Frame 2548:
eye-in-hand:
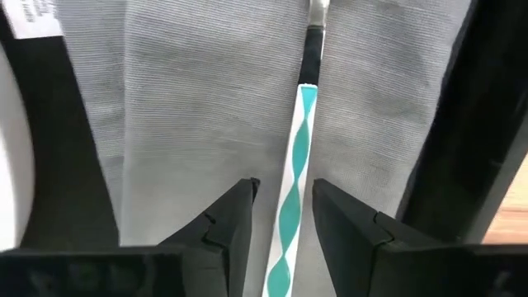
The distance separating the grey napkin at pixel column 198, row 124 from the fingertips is 4.6 centimeters.
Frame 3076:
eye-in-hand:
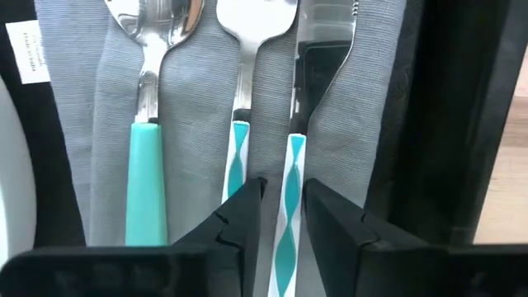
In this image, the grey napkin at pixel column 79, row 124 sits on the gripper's left.
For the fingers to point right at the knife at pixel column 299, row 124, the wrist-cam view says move up.
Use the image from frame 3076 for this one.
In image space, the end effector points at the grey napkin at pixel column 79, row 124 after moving up.
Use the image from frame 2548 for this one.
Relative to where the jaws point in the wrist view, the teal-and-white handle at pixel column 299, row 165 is 1.3 centimeters up.
